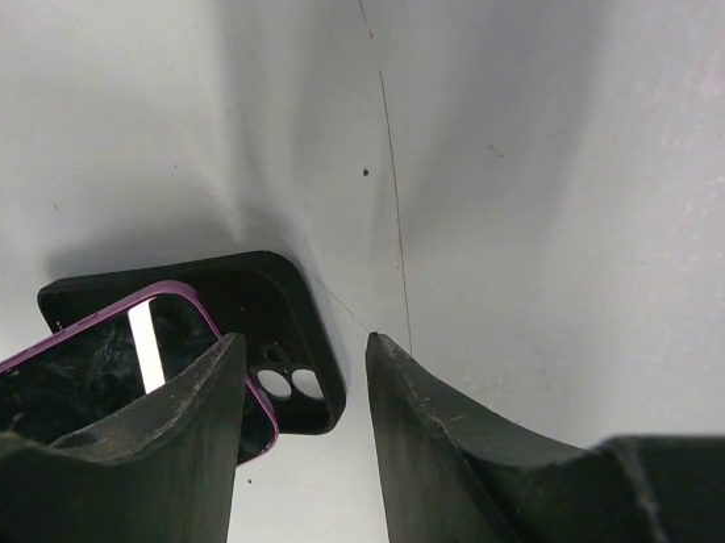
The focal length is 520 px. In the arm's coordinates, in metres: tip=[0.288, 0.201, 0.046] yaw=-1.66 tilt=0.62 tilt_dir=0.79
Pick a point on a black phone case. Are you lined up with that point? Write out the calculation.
Black phone case: pixel (255, 293)
Going straight down, the gripper lands at: (351, 295)
Gap right in the picture ≈ -0.034 m
Gap up in the picture ≈ -0.004 m
Picture right, in the arm's axes = (cos(yaw), sin(yaw)) = (cos(-1.66), sin(-1.66)) = (-0.089, -0.996)
Picture up, in the arm's axes = (-sin(yaw), cos(yaw)) = (0.996, -0.089)
Move = gap right · picture right + gap up · picture up = -0.034 · (-0.089, -0.996) + (-0.004) · (0.996, -0.089) = (-0.001, 0.034) m
New position = tip + move = (0.288, 0.201) + (-0.001, 0.034) = (0.287, 0.235) m
Distance to move = √((-0.001)² + 0.034²) = 0.034 m
Lined up (within 0.02 m)? 0.034 ≥ 0.02, so no
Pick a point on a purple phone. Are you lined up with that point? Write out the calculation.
Purple phone: pixel (65, 383)
Going straight down, the gripper lands at: (351, 295)
Gap right in the picture ≈ -0.085 m
Gap up in the picture ≈ -0.030 m
Picture right, in the arm's axes = (cos(yaw), sin(yaw)) = (cos(-1.66), sin(-1.66)) = (-0.089, -0.996)
Picture up, in the arm's axes = (-sin(yaw), cos(yaw)) = (0.996, -0.089)
Move = gap right · picture right + gap up · picture up = -0.085 · (-0.089, -0.996) + (-0.030) · (0.996, -0.089) = (-0.022, 0.087) m
New position = tip + move = (0.288, 0.201) + (-0.022, 0.087) = (0.266, 0.288) m
Distance to move = √((-0.022)² + 0.087²) = 0.090 m
Lined up (within 0.02 m)? 0.090 ≥ 0.02, so no
